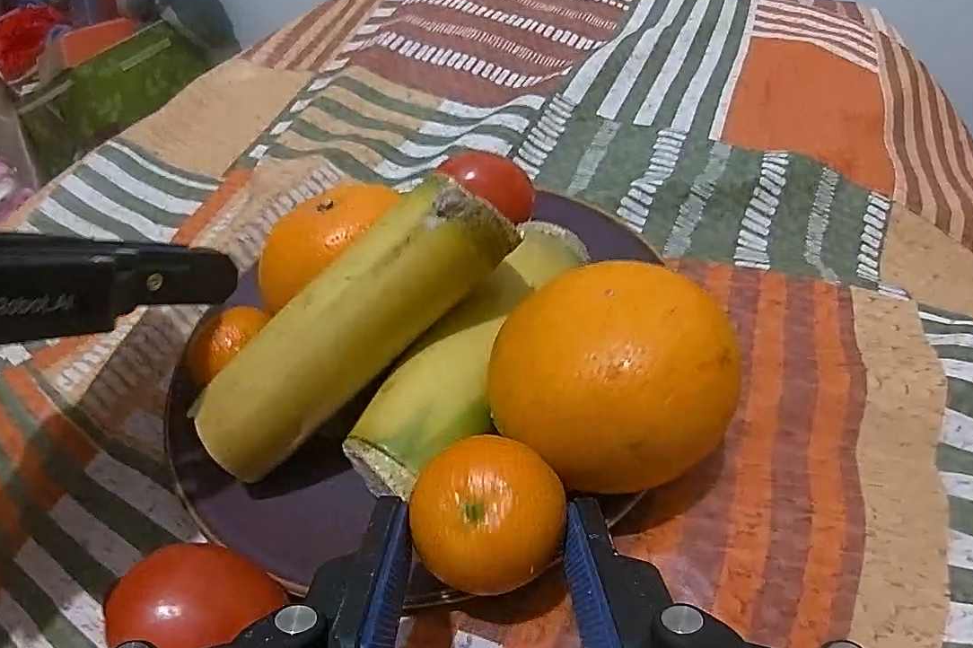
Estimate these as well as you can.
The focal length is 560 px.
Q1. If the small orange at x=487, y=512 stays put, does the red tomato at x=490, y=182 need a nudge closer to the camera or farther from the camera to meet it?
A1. closer

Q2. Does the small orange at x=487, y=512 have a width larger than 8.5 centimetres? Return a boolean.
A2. false

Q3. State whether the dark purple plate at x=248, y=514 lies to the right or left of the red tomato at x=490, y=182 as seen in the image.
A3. left

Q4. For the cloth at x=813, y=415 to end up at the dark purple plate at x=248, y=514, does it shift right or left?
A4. left

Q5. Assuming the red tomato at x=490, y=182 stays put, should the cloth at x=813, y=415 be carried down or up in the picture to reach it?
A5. up

